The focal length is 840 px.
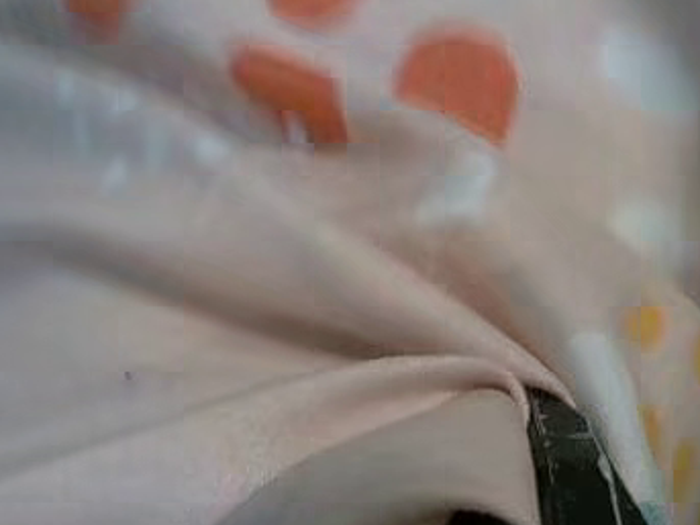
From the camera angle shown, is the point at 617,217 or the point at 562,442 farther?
the point at 617,217

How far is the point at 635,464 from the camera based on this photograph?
99mm

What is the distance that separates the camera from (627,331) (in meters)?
0.114

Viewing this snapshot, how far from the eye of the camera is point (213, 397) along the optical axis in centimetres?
10.4

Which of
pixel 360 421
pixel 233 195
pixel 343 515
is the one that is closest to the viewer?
pixel 343 515

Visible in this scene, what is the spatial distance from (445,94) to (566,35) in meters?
0.023

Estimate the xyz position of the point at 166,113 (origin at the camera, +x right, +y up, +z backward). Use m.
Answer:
(-0.028, 0.023, -0.137)

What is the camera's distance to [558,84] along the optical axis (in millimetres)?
133

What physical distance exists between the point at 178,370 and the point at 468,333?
39 millimetres

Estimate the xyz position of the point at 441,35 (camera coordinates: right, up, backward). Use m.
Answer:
(0.015, 0.036, -0.136)

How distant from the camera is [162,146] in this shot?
0.438 ft

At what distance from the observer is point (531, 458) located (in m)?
0.079

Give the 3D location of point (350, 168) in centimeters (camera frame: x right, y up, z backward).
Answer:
(0.0, 1.3, -12.4)

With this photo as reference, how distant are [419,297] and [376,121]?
0.033 metres

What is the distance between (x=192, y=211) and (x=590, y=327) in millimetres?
58

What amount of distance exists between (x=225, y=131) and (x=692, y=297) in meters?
0.078

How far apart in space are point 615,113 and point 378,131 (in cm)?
3.8

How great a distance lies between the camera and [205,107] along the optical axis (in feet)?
0.449

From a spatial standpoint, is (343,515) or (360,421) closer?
(343,515)

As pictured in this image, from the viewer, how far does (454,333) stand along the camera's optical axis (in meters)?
0.102

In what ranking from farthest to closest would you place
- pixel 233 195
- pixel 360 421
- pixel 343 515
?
pixel 233 195, pixel 360 421, pixel 343 515

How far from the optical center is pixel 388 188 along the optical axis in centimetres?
11.9

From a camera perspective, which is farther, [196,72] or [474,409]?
[196,72]
